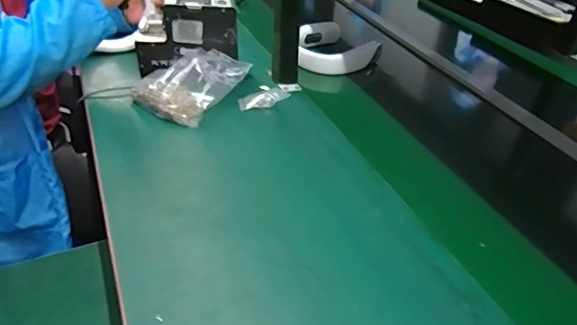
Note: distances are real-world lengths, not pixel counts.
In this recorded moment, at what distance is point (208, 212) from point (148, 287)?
0.126 m

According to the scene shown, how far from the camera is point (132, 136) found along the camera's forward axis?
0.722m

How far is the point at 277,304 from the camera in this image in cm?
46.7

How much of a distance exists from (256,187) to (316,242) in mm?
139

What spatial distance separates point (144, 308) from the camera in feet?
1.515

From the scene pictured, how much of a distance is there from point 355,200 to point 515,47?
1067mm

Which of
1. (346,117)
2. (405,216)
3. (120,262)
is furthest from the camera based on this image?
(346,117)

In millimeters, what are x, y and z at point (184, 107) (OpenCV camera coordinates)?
(-172, -88, 773)

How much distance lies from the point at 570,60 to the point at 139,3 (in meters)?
1.172

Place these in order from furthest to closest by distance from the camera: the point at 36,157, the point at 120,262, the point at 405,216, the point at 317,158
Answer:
the point at 36,157 > the point at 317,158 > the point at 405,216 > the point at 120,262

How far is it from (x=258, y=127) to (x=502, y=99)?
5.240 ft

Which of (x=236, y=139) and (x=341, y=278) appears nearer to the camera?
(x=341, y=278)

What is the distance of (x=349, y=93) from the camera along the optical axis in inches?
39.92

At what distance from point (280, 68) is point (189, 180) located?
36.7 centimetres

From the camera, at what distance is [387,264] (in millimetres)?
511

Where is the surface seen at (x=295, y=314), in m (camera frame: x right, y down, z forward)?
(0.009, 0.166, 0.456)

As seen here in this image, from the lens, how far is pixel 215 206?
587 millimetres

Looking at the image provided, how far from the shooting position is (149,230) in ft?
1.809

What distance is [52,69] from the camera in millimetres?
780

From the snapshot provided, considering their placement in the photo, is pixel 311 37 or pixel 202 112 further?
pixel 311 37

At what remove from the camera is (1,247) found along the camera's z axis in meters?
0.921

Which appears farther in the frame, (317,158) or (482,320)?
(317,158)

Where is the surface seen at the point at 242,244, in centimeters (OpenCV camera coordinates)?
(-5.5, 10.2, 53.4)
